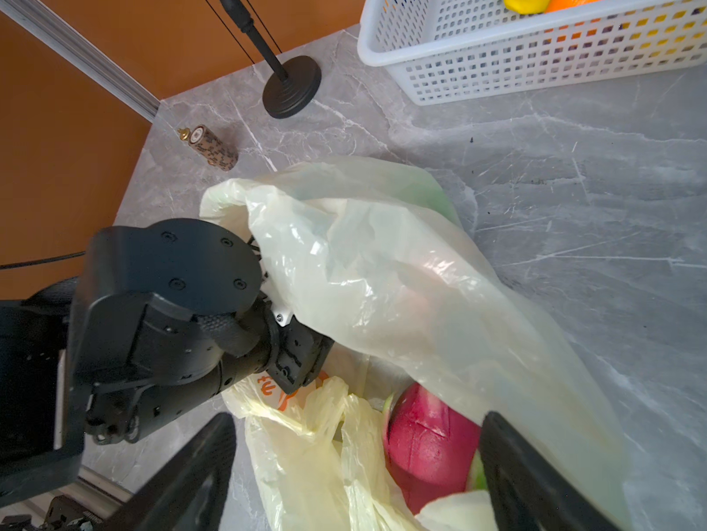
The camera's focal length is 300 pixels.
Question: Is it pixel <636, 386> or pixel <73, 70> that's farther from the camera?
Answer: Pixel <73, 70>.

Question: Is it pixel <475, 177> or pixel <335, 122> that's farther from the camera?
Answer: Pixel <335, 122>.

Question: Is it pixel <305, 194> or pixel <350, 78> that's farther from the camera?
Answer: Pixel <350, 78>.

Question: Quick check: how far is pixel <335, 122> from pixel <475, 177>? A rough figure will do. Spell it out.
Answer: Twenty-three centimetres.

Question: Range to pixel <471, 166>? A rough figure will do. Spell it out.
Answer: Thirty-three centimetres.

